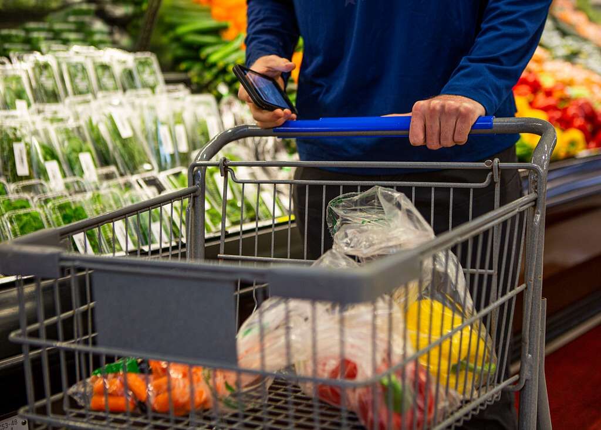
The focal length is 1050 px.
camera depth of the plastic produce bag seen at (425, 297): 154 centimeters
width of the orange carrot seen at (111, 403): 2 centimeters
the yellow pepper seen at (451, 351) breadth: 10 centimeters
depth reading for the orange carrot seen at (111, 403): 144 centimeters
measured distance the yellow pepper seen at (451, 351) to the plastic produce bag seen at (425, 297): 12 centimeters
